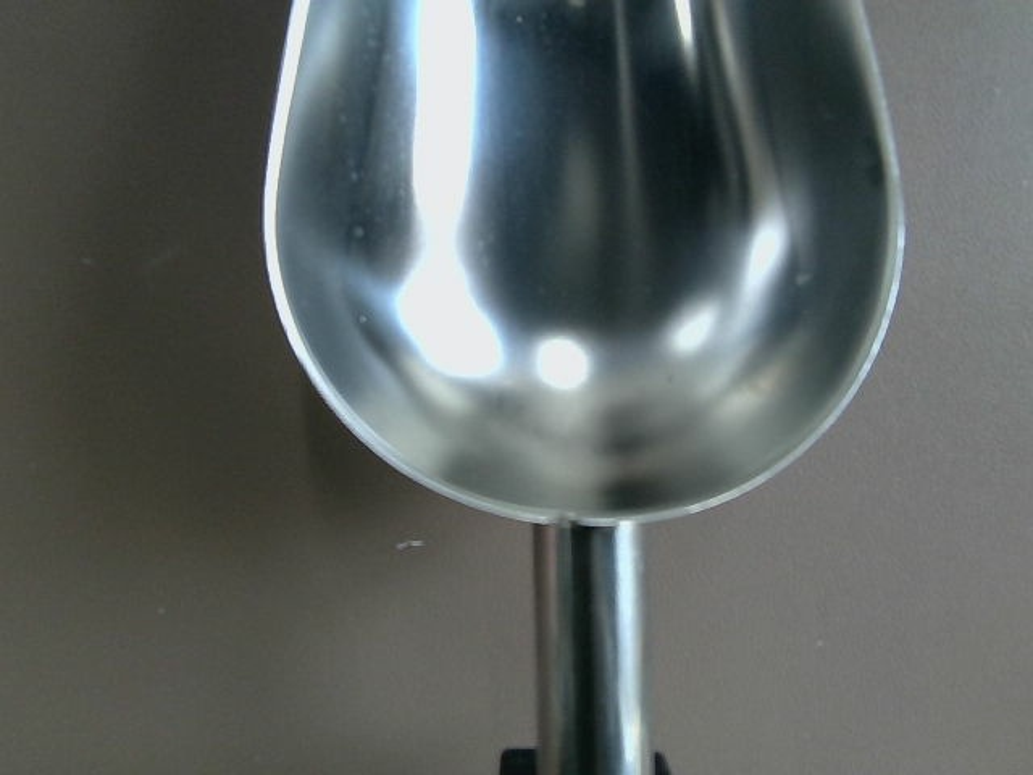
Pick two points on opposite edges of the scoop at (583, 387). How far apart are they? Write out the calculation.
Actual size ≈ 8.5 cm
Opposite edges: (317, 387), (856, 387)
Size in the image = 856 - 317 = 539 px
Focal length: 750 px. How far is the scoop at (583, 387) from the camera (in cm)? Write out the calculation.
Distance = focal length * actual size / size in the image = 750 * 8.5 / 539 = 11.8 cm
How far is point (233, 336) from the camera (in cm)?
15.5
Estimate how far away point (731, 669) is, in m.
0.166
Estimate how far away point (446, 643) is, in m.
0.164
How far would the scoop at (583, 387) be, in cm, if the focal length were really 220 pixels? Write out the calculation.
Distance = focal length * actual size / size in the image = 220 * 8.5 / 539 = 3.5 cm
